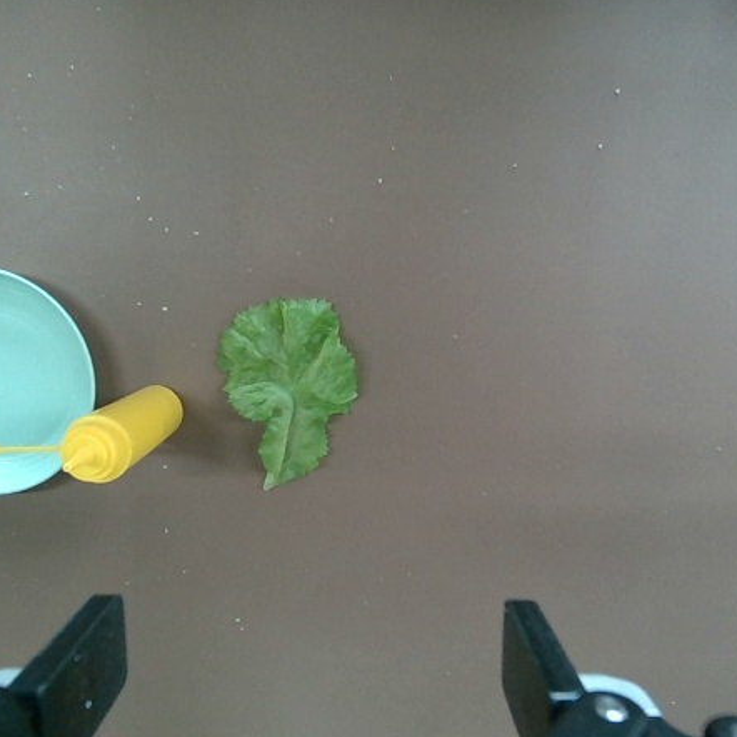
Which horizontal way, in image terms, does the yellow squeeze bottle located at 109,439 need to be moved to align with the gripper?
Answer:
Right.
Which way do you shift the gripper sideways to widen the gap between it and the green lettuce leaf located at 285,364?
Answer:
Right.
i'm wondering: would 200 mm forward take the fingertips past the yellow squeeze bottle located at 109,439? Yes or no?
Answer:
No.
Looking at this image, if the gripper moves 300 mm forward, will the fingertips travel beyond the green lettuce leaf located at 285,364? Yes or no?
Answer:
No.
